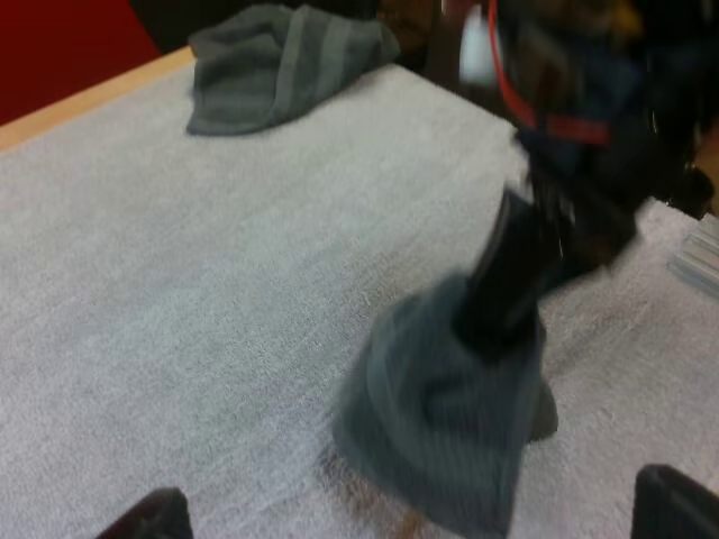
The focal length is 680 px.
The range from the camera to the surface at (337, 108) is 70 centimeters.
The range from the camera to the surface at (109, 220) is 59 centimeters.
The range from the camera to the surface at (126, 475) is 45 centimeters.
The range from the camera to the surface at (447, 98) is 72 centimeters.
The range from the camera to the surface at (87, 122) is 67 centimeters.
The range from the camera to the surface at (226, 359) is 51 centimeters.
